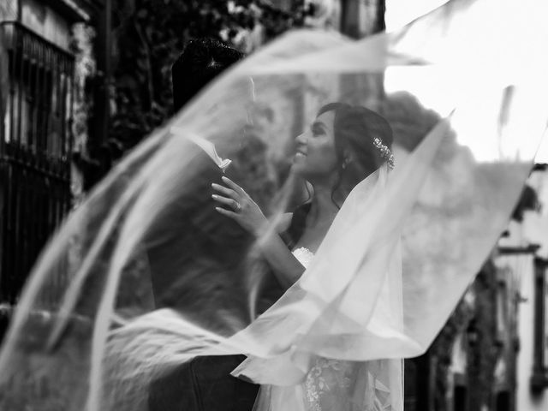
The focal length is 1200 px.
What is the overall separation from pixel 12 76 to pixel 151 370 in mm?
4872

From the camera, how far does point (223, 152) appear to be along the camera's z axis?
3.34 m

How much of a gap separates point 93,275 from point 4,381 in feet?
1.20

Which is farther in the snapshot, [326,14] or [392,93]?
[326,14]

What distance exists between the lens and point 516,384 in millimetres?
26719

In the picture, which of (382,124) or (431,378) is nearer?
(382,124)

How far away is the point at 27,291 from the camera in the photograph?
10.6ft

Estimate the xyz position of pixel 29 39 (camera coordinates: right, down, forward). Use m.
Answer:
(-1.63, -1.10, 7.99)

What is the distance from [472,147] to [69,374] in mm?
1163

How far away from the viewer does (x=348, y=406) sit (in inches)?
131

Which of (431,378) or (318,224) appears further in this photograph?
(431,378)

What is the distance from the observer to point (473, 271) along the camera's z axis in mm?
2896

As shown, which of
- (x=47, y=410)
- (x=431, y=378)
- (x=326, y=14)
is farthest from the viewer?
(x=431, y=378)

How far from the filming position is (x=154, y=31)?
9.64 meters

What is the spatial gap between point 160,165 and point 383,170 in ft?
2.11

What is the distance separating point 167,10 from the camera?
9625 mm

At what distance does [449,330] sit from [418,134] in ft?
56.3

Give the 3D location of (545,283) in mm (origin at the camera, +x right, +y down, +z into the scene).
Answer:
(6261, 1804, 27641)

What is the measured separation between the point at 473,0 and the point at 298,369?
1.03 m

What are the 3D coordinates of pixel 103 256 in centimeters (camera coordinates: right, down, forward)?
(-47, 14, 329)

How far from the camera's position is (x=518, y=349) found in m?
26.6

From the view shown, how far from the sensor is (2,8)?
7730mm

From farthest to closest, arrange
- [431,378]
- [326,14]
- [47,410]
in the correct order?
[431,378] > [326,14] > [47,410]
